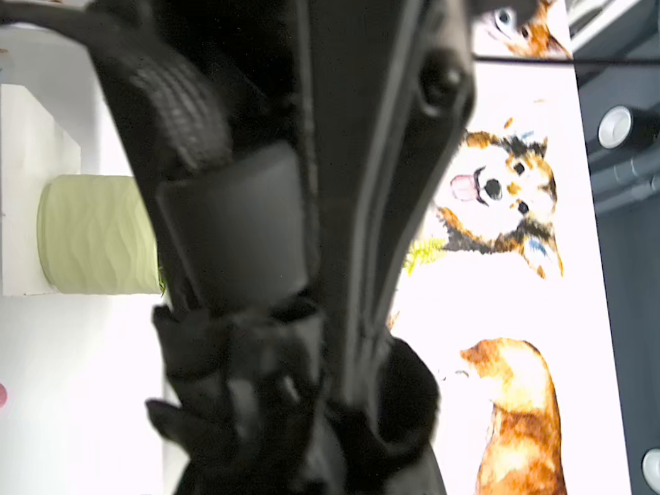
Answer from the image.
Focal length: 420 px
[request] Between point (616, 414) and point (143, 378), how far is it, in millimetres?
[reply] 722 mm.
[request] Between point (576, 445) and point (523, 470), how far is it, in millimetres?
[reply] 100 mm.
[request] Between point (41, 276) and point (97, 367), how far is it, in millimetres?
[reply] 211 mm.
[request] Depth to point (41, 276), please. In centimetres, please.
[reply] 32.4 cm.
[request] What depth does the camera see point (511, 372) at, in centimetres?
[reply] 66.4 cm.
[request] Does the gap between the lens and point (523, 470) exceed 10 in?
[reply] Yes.
